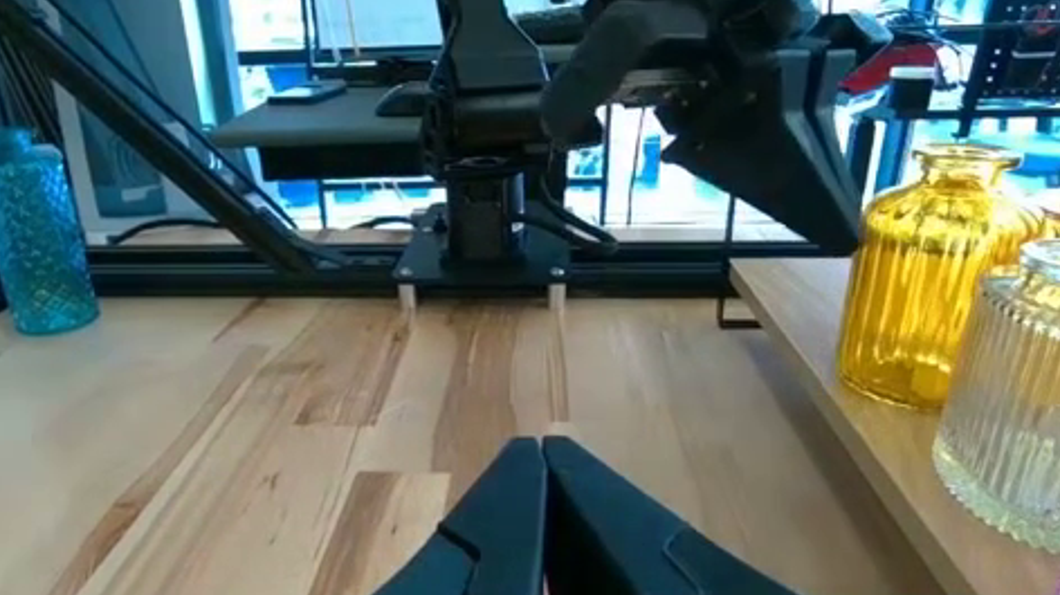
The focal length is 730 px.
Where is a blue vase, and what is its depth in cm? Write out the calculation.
Pixel: (16, 180)
Edges: (4, 129), (59, 330)
Size in the image = sqrt((59 - 4)^2 + (330 - 129)^2) = 208 px
True size ≈ 13.6 cm
Depth = focal length * true size / size in the image = 730 * 13.6 / 208 = 47.7 cm
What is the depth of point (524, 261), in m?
0.53
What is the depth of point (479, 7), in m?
0.46
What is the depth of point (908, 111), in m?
2.00
